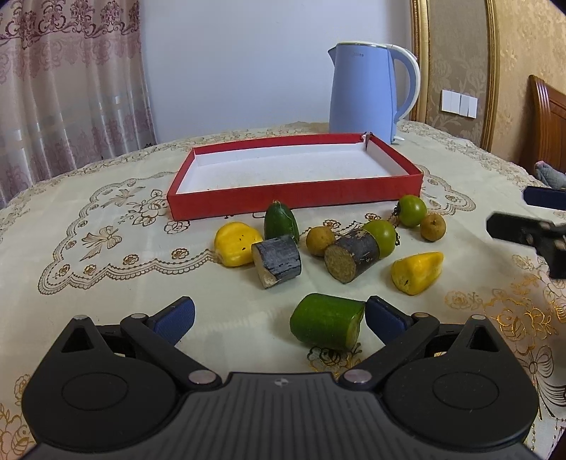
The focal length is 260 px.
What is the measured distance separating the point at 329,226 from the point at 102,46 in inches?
50.31

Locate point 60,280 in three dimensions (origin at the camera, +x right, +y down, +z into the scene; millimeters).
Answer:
(-235, 48, 207)

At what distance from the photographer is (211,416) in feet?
0.15

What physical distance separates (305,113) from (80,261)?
109.7cm

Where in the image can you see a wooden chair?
(547,120)

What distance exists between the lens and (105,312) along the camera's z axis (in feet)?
0.58

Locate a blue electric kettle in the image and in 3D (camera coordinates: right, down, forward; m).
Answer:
[367,92], at (0.177, -0.291, 0.463)

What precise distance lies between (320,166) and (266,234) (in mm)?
208

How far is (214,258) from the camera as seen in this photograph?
0.24 m

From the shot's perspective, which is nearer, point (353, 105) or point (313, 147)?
point (313, 147)

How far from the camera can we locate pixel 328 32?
33.17 inches

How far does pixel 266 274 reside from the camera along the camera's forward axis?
191 millimetres

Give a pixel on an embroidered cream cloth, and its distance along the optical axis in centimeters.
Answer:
(88, 248), 25.3 centimeters

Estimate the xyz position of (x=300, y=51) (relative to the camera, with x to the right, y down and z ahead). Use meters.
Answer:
(0.084, -0.777, 0.921)

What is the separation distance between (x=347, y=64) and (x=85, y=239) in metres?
0.55

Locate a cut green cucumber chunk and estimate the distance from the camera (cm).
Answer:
(327, 321), 14.3 cm

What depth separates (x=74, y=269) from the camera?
8.71 inches

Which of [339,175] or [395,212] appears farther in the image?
[339,175]

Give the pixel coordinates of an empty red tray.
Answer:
(293,202)

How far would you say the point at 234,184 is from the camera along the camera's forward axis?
358 mm

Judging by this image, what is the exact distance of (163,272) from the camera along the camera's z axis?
8.70 inches

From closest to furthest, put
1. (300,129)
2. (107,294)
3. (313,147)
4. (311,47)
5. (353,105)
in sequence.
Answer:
(107,294) < (313,147) < (353,105) < (300,129) < (311,47)
